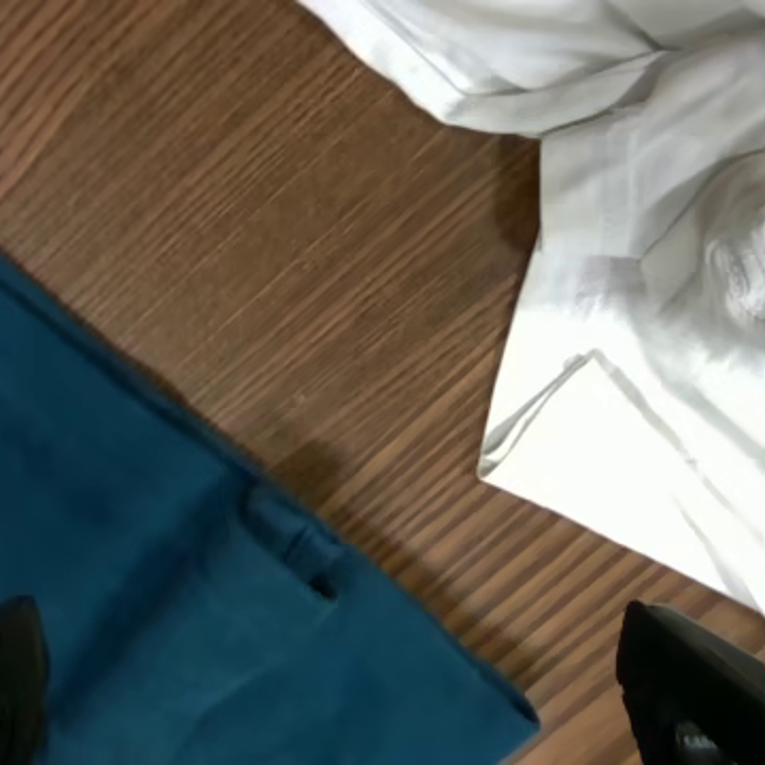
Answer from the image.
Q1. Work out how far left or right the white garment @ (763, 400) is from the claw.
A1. Right 108 mm

